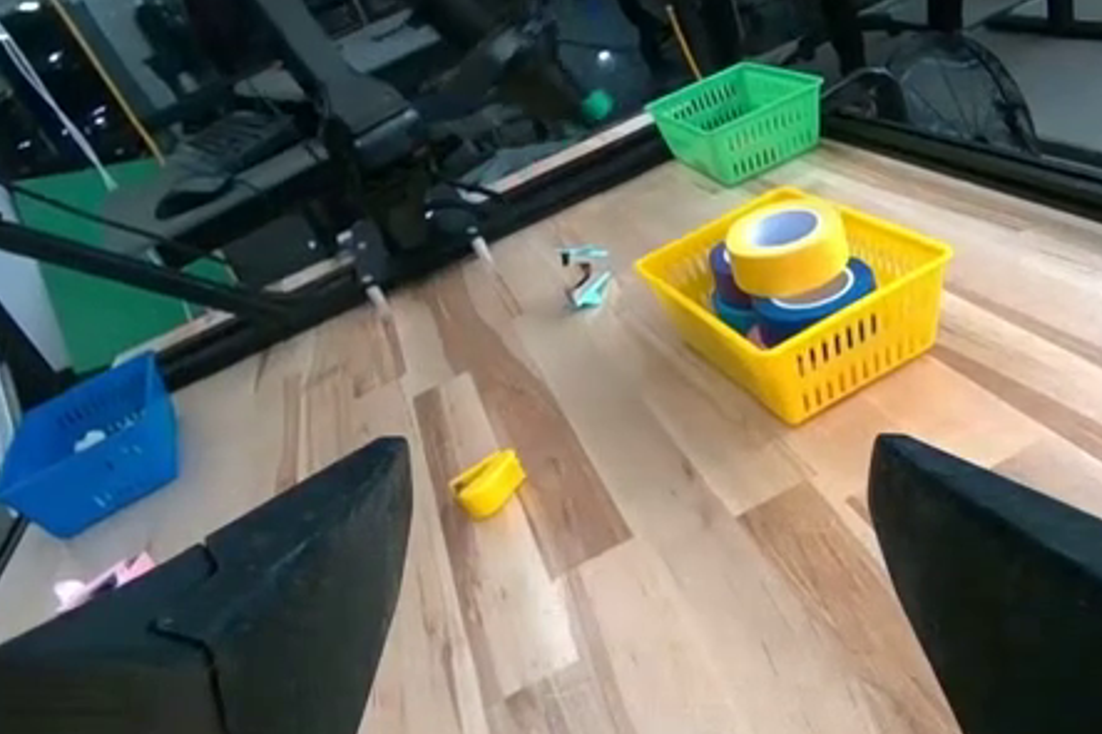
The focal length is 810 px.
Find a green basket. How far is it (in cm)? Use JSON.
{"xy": [747, 125], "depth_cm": 66.4}
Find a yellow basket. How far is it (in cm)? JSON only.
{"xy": [869, 339], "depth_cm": 38.7}
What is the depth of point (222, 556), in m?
0.071
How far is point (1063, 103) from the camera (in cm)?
253.3
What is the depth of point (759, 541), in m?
0.350
